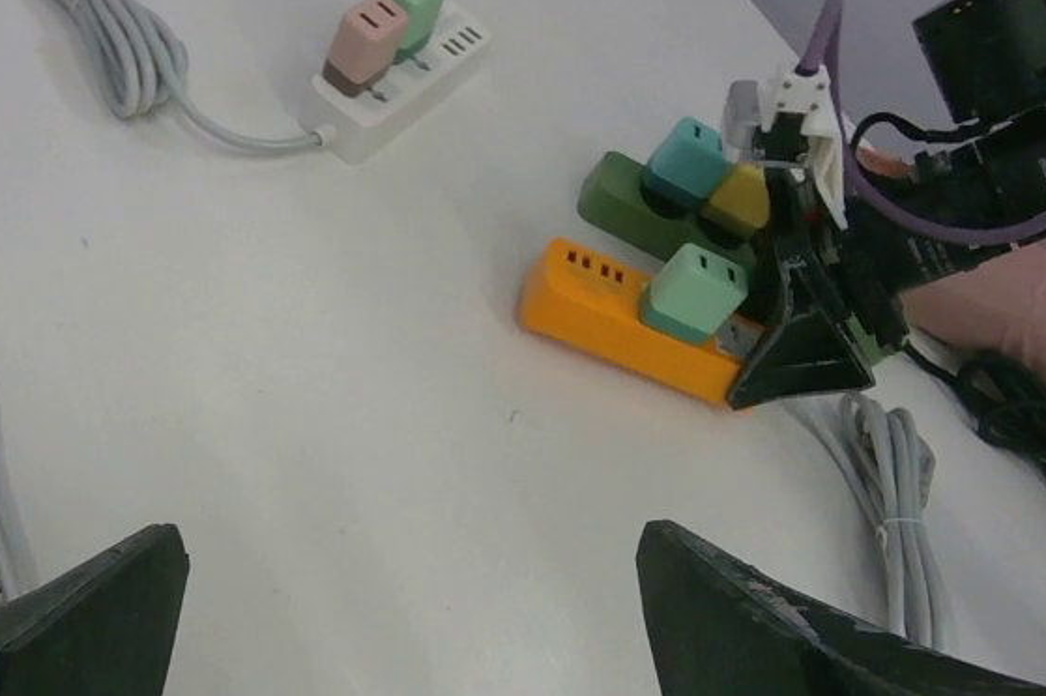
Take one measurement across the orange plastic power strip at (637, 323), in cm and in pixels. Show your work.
Physical size ≈ 13.4 cm
Opposite edges: (528, 277), (740, 366)
Size in the image = sqrt((740 - 528)^2 + (366 - 277)^2) = 230 px
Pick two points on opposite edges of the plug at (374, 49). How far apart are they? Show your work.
Physical size ≈ 3.5 cm
Opposite edges: (338, 33), (394, 58)
Size in the image = sqrt((394 - 338)^2 + (58 - 33)^2) = 61 px
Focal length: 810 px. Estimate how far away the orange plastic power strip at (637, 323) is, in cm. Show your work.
Depth = focal length * physical size / size in the image = 810 * 13.4 / 230 = 47.2 cm
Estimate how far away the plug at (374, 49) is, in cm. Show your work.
Depth = focal length * physical size / size in the image = 810 * 3.5 / 61 = 46.5 cm
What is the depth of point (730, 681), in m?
0.10
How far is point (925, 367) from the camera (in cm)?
59.6
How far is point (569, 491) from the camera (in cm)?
44.2
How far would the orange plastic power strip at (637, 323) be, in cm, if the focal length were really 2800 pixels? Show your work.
Depth = focal length * physical size / size in the image = 2800 * 13.4 / 230 = 163.1 cm
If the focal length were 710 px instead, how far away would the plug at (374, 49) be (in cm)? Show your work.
Depth = focal length * physical size / size in the image = 710 * 3.5 / 61 = 40.7 cm
